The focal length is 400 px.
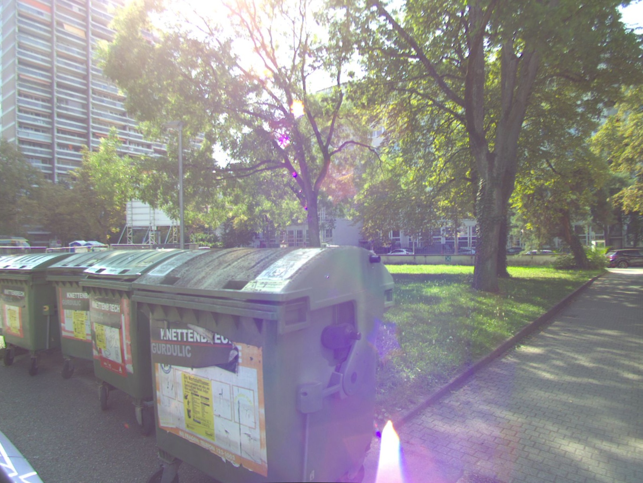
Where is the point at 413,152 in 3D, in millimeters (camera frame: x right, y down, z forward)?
(3923, -3684, 17165)

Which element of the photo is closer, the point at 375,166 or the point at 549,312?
the point at 549,312

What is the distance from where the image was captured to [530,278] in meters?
15.0

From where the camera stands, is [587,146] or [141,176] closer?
[141,176]

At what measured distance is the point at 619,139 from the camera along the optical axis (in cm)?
3090

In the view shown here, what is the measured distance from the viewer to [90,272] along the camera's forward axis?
12.2ft

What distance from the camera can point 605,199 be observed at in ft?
63.8

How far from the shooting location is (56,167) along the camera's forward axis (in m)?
73.0

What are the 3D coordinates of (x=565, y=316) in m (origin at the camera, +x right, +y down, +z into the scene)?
(5.08, 1.51, 8.49)

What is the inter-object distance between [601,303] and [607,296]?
1562 millimetres

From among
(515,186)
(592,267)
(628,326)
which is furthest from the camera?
(592,267)

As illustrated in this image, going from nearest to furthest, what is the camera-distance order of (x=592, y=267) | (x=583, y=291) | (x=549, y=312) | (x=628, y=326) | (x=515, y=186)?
(x=628, y=326) → (x=549, y=312) → (x=515, y=186) → (x=583, y=291) → (x=592, y=267)

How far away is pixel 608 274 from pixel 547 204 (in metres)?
5.14

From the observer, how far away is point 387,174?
916 inches

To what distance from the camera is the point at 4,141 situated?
42.0m

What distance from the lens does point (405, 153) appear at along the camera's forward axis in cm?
1666

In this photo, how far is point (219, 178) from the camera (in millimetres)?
17727

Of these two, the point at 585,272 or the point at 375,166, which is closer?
the point at 585,272

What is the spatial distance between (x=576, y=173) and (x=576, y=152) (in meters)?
1.19

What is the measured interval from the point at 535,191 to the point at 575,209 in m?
3.95

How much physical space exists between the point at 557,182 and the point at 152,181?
1810 centimetres

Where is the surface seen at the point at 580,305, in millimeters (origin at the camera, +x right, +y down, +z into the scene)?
(6124, 1477, 9626)

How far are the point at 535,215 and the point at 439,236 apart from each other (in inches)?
234
